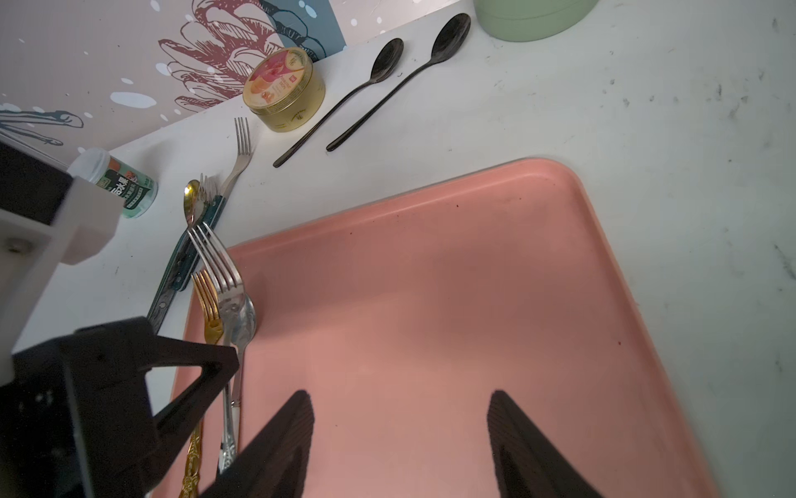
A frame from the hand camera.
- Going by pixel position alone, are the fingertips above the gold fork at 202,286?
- No.
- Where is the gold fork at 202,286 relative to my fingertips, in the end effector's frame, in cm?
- Move the gripper 20.2 cm left, 7.4 cm down and 17.4 cm forward.
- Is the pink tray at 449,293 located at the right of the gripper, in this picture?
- yes
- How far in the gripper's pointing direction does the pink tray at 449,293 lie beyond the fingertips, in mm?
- Roughly 124 mm ahead of the tips.
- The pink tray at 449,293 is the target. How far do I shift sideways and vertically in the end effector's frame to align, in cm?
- You'd move 3.9 cm right and 4.4 cm down.
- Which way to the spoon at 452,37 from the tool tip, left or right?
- Right, no doubt.
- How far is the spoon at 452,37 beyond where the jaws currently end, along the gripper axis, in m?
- About 0.325 m along the axis.
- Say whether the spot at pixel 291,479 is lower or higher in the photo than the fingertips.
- The spot at pixel 291,479 is lower in the photo.
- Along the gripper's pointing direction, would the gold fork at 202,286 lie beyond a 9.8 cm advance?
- yes
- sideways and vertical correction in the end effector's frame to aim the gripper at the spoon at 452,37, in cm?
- To line the gripper up with the spoon at 452,37 in its own frame, it should move 5.8 cm right and 14.5 cm up.
